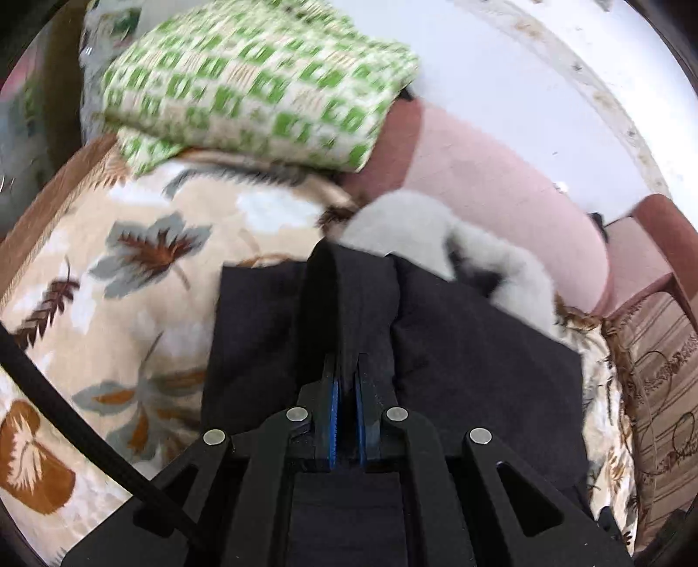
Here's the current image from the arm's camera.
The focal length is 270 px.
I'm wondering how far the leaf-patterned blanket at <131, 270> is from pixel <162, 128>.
It comes to 9.0 in.
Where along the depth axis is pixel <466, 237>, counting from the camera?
Maybe 13.5 in.
